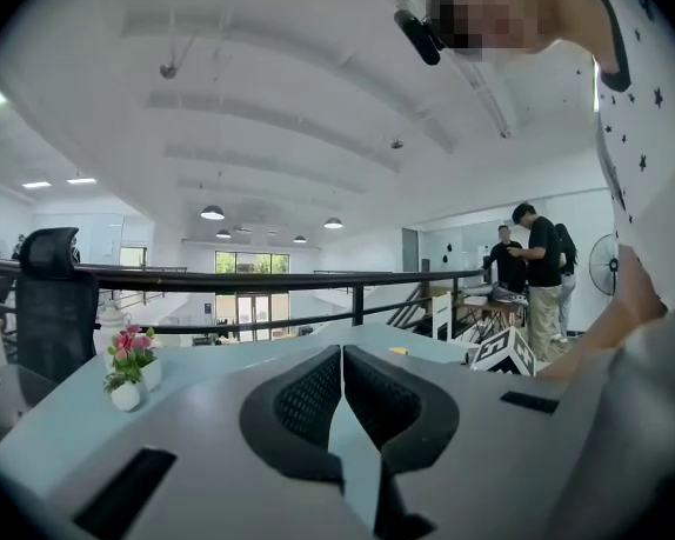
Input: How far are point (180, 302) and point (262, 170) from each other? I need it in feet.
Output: 15.9 feet.
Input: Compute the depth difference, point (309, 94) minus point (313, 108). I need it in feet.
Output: -1.1 feet.
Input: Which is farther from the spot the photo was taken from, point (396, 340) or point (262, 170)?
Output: Point (262, 170).
